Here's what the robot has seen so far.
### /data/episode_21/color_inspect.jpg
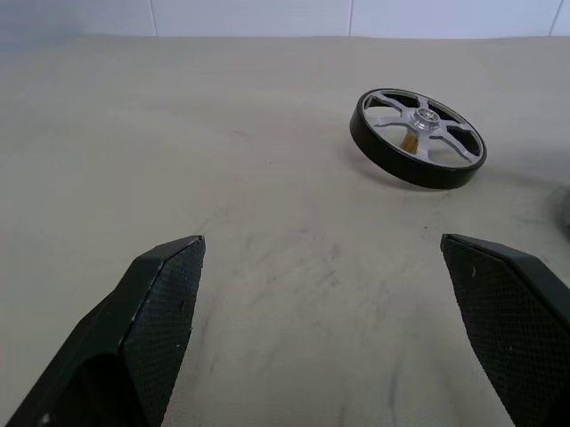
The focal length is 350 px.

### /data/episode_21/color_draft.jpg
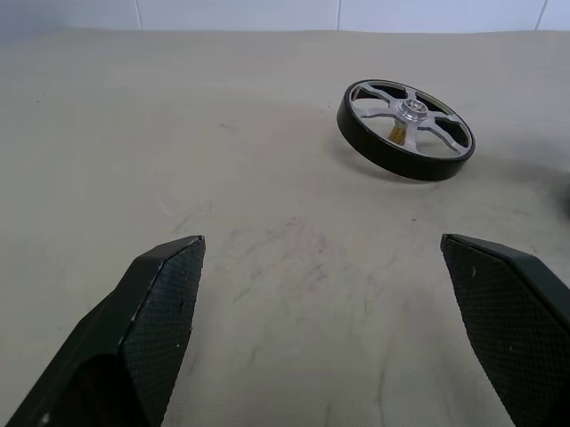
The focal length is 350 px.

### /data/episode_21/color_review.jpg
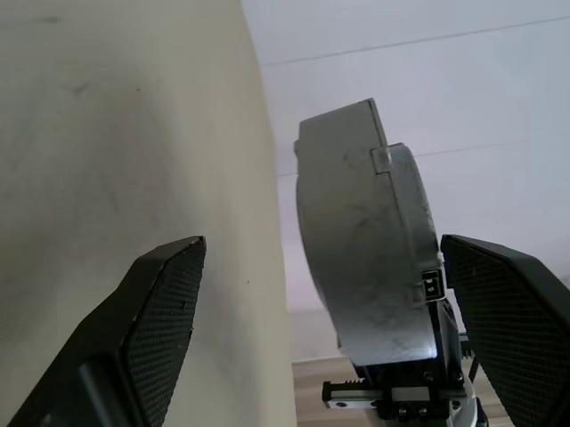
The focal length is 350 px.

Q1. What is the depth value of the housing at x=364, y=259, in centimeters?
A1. Around 9.8cm

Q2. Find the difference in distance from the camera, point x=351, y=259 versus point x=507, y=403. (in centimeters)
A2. Around 2.4cm

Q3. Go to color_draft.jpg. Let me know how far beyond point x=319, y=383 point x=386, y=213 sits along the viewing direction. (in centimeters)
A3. Around 6.7cm

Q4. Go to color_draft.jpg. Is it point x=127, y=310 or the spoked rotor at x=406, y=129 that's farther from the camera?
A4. The spoked rotor at x=406, y=129

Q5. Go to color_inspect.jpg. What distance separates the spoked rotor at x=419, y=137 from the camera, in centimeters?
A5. Around 19.9cm

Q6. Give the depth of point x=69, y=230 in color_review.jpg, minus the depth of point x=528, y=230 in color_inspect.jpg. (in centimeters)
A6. -6.2cm

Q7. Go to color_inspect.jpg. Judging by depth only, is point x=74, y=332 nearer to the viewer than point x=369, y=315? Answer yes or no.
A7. Yes

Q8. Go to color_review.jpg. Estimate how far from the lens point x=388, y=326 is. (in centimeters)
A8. Around 10.6cm

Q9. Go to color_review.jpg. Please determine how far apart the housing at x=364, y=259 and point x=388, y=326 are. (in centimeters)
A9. Around 2.5cm

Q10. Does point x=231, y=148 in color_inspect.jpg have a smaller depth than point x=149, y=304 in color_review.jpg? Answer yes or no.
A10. No

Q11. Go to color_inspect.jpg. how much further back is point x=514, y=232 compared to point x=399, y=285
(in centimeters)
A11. Around 2.8cm

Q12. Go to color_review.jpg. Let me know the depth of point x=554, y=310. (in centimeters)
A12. Around 6.0cm

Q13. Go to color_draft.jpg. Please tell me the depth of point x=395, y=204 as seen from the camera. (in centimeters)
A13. Around 17.6cm

